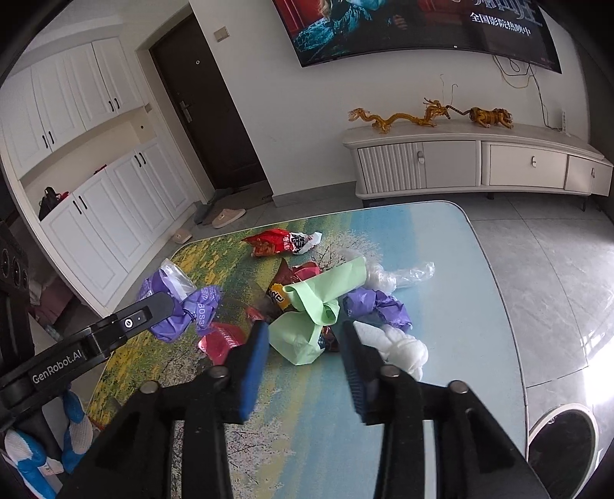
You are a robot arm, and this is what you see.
Prompt: How far off is point (x=467, y=364) from whoever took this picture? A rough figure will do.
Response: The depth is 151 mm.

Prompt: Which has the larger depth value, point (x=141, y=211) or point (x=141, y=349)?
Response: Point (x=141, y=211), it's more distant.

Prompt: Tell me how far into the scene point (x=455, y=98) sits, measured from the camera. A rough figure will do.
Response: Looks like 763 mm.

Prompt: Please determine whether point (x=356, y=198) is closer to the camera than point (x=190, y=243).
Response: no

Prompt: How far from the camera would you say point (x=459, y=239) is? A rough figure will do.
Response: 251 mm, roughly.

Prompt: If I drew a straight line from point (x=356, y=198) to point (x=141, y=211), how long would it be? A rough figure will do.
Response: approx 1737 mm

